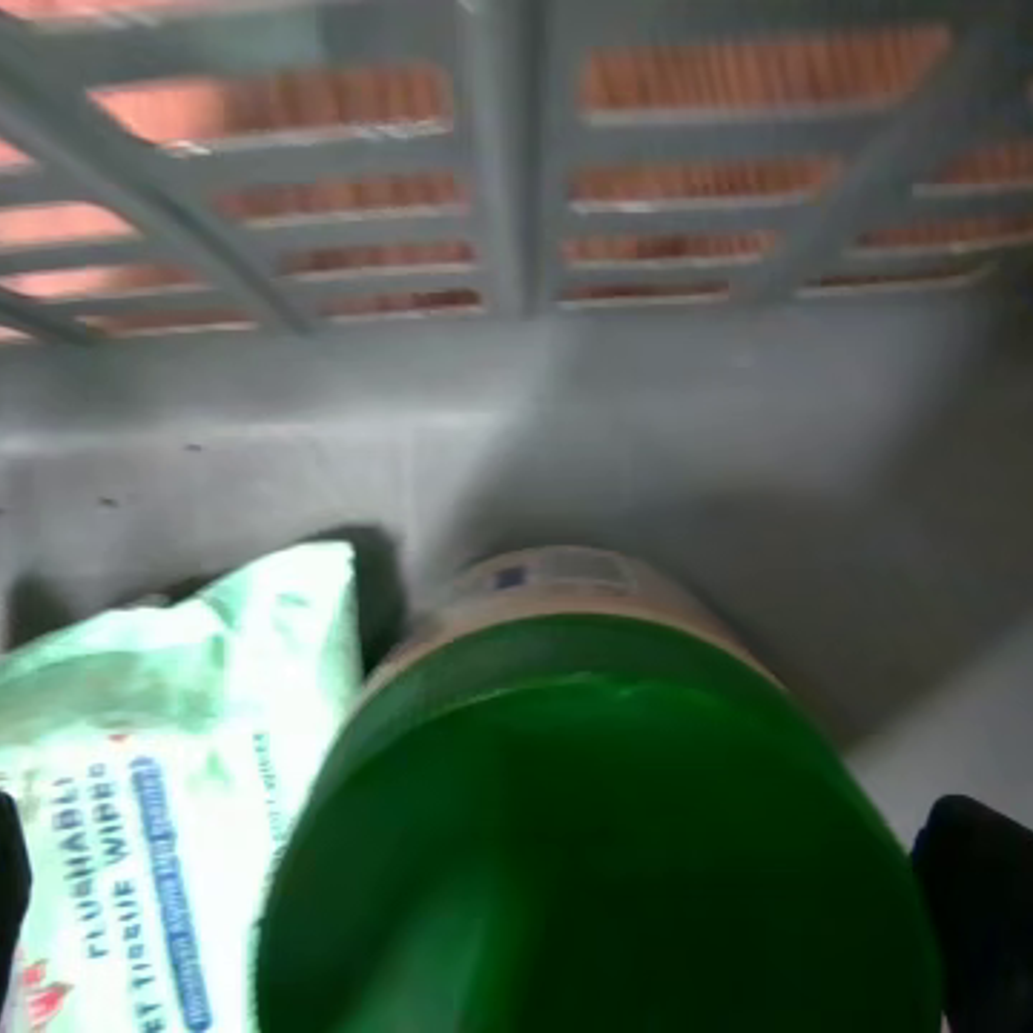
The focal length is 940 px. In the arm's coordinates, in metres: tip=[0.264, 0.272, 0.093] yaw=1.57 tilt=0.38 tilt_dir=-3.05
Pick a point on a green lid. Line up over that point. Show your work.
Green lid: at (598, 856)
Where the gripper would land: (450, 847)
Error right in the image ≈ 0.012 m
Error up in the image ≈ 0.008 m
Image right, in the arm's axes = (cos(yaw), sin(yaw)) = (cos(1.57), sin(1.57)) = (0.001, 1.000)
Image up, in the arm's axes = (-sin(yaw), cos(yaw)) = (-1.000, 0.001)
Move = error right * image right + error up * image up = 0.012 * (0.001, 1.000) + 0.008 * (-1.000, 0.001) = (-0.008, 0.012) m
Target = tip + move = (0.264, 0.272) + (-0.008, 0.012) = (0.256, 0.284) m
Distance to move = sqrt((-0.008)^2 + 0.012^2) = 0.014 m
Lined up to begin with (within 0.02 m)? 0.014 < 0.02, so yes
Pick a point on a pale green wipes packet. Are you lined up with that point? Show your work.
Pale green wipes packet: at (150, 721)
Where the gripper would land: (450, 847)
Error right in the image ≈ -0.049 m
Error up in the image ≈ -0.003 m
Image right, in the arm's axes = (cos(yaw), sin(yaw)) = (cos(1.57), sin(1.57)) = (0.001, 1.000)
Image up, in the arm's axes = (-sin(yaw), cos(yaw)) = (-1.000, 0.001)
Move = error right * image right + error up * image up = -0.049 * (0.001, 1.000) + (-0.003) * (-1.000, 0.001) = (0.003, -0.049) m
Target = tip + move = (0.264, 0.272) + (0.003, -0.049) = (0.267, 0.223) m
Distance to move = sqrt(0.003^2 + (-0.049)^2) = 0.049 m
Lined up (within 0.02 m)? 0.049 >= 0.02, so no
